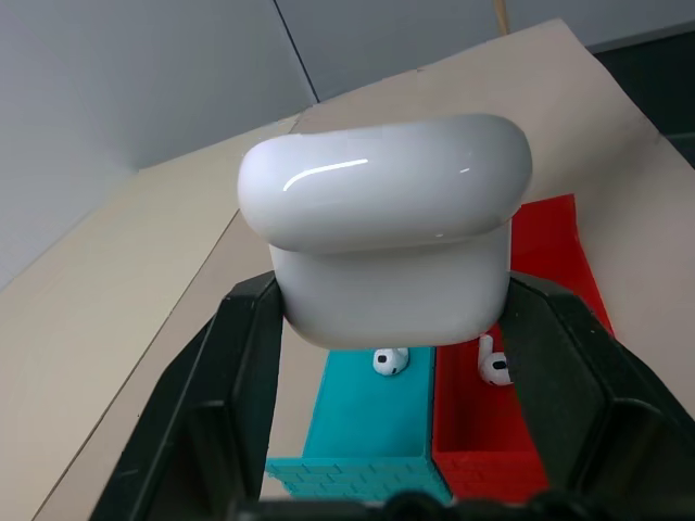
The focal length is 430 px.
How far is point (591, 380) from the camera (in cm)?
6.2
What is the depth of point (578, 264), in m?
0.220
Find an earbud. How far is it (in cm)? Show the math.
Pixel: (389, 360)
Endpoints: (374, 361), (407, 361)
Apparent size = 407 − 374 = 33 px
Real size ≈ 1.7 cm
Depth = focal length × real size ÷ apparent size = 430 × 1.7 ÷ 33 = 22.2 cm
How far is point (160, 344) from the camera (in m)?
0.332
